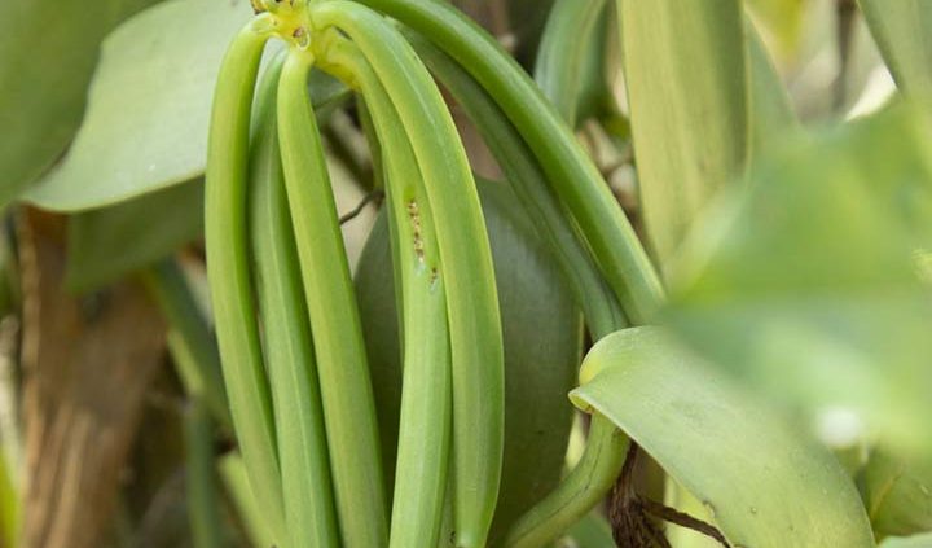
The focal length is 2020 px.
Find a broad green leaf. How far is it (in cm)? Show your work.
Location: (132, 235)
Edges: (67, 267), (202, 200)
Size in the image = sqrt((202 - 67)^2 + (267 - 200)^2) = 151 px
Actual size ≈ 5.4 cm
Depth = focal length * actual size / size in the image = 2020 * 5.4 / 151 = 72.2 cm
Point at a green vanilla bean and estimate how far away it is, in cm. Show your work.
Location: (236, 272)
Edges: (247, 23), (275, 533)
Size in the image = sqrt((275 - 247)^2 + (533 - 23)^2) = 511 px
Actual size ≈ 12.7 cm
Depth = focal length * actual size / size in the image = 2020 * 12.7 / 511 = 50.2 cm
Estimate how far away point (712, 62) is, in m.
0.554
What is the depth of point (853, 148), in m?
0.333
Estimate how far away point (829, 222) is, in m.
0.328
